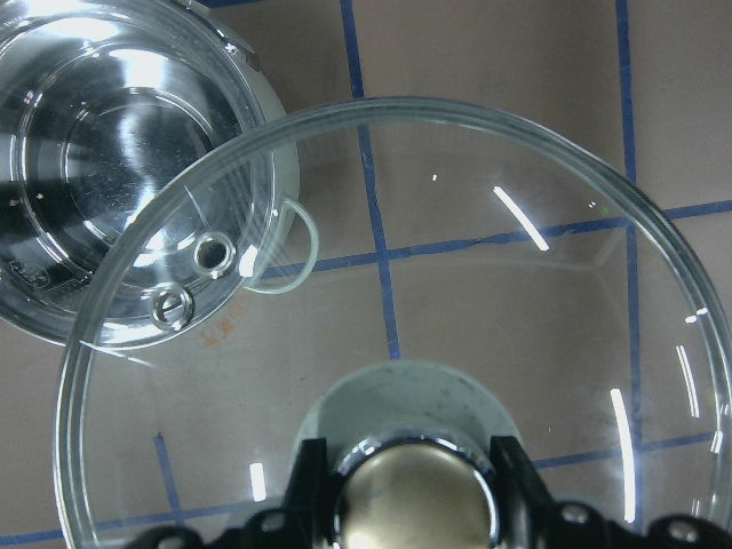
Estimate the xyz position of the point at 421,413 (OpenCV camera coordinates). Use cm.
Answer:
(1.5, 3.8, 14.7)

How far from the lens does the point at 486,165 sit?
46.6 cm

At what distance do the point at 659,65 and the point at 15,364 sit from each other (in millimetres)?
656

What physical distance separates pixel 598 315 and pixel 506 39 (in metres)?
0.269

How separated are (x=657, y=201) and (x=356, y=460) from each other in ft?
1.529

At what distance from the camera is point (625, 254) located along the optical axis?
0.502 meters

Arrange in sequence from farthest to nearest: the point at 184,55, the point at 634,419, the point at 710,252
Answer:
the point at 634,419
the point at 710,252
the point at 184,55

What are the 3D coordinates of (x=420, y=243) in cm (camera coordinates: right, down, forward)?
(4.8, -2.9, 49.5)

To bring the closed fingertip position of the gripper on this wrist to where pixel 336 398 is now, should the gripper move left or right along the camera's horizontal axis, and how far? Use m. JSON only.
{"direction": "left", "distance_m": 0.021}

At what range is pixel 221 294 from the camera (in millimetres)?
323

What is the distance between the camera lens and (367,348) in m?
0.514

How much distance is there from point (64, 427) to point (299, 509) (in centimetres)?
12.1

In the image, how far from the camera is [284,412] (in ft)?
1.725

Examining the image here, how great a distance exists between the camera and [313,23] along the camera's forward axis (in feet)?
1.490

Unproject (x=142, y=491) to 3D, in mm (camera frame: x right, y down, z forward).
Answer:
(-230, 220, 540)

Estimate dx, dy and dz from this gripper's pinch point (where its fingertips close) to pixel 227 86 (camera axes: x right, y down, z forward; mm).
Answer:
(-103, -179, 182)

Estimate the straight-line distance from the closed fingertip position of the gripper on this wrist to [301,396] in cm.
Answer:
37.6

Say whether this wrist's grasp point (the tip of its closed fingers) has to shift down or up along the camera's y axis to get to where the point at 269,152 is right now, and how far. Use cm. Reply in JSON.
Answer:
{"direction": "up", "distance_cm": 10.4}

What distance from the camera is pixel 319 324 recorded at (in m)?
0.508

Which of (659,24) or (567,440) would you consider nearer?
(659,24)

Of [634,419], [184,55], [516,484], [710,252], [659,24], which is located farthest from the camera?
[634,419]

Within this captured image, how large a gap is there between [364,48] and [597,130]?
22.1 centimetres

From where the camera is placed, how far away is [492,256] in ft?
1.638

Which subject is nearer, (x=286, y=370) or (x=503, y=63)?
(x=503, y=63)

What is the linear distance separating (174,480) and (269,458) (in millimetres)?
100

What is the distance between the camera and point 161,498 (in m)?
0.541

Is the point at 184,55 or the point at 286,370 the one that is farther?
the point at 286,370
